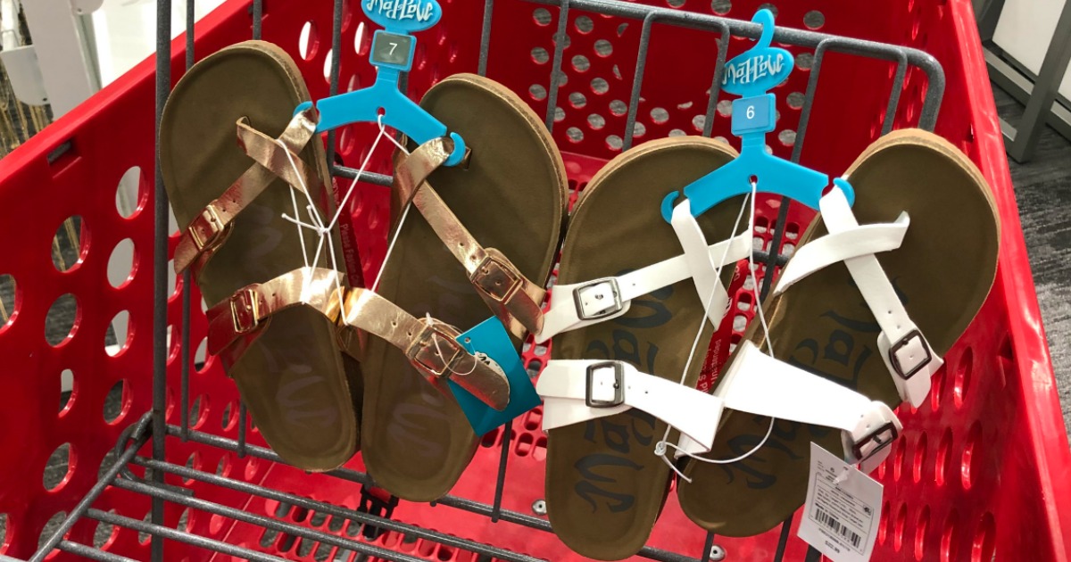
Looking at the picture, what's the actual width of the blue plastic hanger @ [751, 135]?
Maybe 9.2 cm.

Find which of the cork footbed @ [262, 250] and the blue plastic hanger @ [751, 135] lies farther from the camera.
The cork footbed.

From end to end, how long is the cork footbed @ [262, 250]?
Best guess, 24.9 cm.

